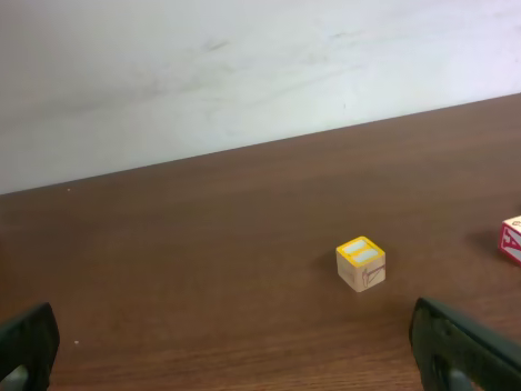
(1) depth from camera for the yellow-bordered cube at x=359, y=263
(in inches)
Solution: 11.6 in
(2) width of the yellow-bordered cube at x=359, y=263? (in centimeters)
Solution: 4.5 cm
